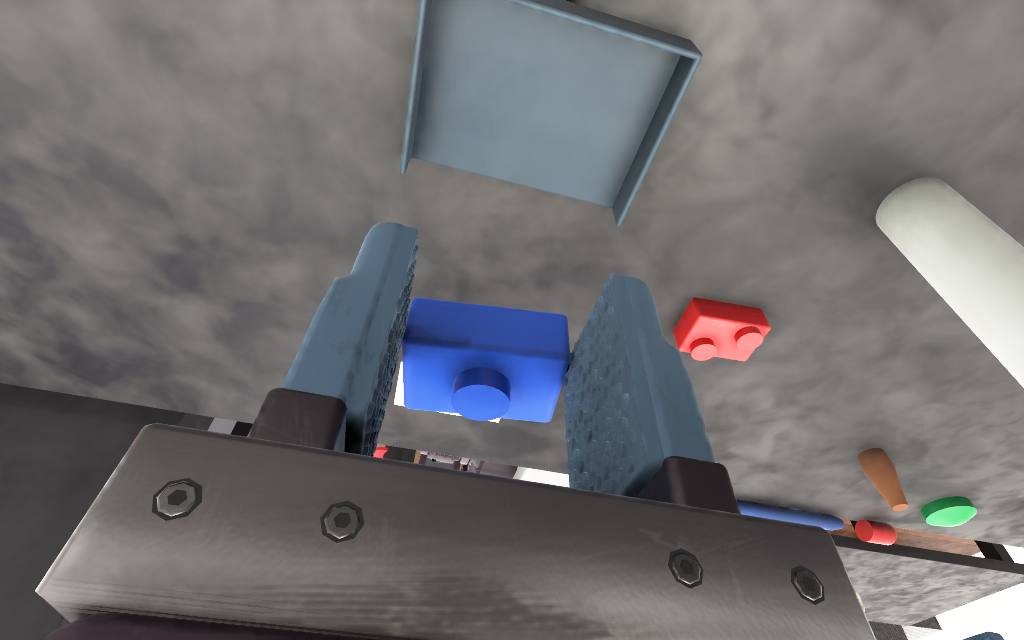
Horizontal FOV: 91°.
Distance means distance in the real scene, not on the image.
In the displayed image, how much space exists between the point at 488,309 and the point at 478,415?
0.098 ft

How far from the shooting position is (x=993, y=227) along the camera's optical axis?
0.782 feet

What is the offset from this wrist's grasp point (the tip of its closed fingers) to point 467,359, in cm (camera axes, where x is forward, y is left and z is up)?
(0.4, 0.9, -1.4)

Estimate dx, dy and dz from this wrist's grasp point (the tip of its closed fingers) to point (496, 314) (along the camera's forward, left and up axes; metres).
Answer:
(0.010, 0.001, -0.002)

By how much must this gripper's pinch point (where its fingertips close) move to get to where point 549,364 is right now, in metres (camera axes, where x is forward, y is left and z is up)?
(0.004, -0.013, -0.015)

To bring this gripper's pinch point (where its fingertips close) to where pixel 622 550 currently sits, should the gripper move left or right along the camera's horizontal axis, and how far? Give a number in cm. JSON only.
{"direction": "right", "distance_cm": 1.7}

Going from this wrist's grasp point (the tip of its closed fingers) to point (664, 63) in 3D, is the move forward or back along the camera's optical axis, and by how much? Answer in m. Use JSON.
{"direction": "forward", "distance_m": 0.104}

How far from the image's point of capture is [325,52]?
0.239 m

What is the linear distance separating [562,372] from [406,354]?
0.042m

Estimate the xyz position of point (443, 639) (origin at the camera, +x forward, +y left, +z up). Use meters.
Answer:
(0.053, 0.007, -0.034)

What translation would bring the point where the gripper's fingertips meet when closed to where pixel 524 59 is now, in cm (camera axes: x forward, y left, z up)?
(10.4, -0.9, 11.8)

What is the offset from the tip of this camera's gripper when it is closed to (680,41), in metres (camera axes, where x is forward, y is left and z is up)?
(0.090, -0.077, 0.118)

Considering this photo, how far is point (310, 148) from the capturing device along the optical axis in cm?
27.1

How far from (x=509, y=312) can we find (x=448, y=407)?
3.4cm

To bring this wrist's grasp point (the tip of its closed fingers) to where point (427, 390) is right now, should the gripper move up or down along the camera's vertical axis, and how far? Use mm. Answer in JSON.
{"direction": "down", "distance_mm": 23}

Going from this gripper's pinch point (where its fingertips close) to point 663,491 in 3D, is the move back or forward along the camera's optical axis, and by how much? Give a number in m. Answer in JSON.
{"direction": "back", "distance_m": 0.048}

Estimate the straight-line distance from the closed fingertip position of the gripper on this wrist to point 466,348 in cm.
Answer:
1.4

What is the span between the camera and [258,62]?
0.242 m

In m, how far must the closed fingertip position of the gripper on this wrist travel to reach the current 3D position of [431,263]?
0.200

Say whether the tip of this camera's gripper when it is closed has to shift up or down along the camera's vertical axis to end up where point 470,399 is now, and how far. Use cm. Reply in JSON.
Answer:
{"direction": "down", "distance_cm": 2.5}
